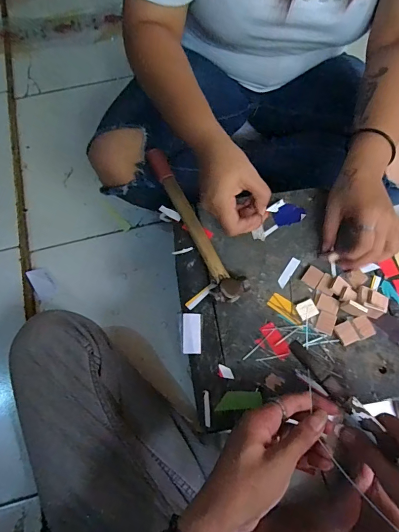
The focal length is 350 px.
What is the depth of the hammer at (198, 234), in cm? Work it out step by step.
Opposite edges: (146, 157), (239, 298)
True size across the line of sight ≈ 21.6 cm
Apparent size = √((239 − 146)² + (298 − 157)²) = 169 px
Depth = focal length × true size ÷ apparent size = 350 × 21.6 ÷ 169 = 44.7 cm
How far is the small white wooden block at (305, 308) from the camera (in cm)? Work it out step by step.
Opposite edges: (298, 314), (315, 304)
True size across the line of sight ≈ 2.3 cm
Apparent size = √((315 − 298)² + (314 − 304)²) = 20 px
Depth = focal length × true size ÷ apparent size = 350 × 2.3 ÷ 20 = 40.2 cm
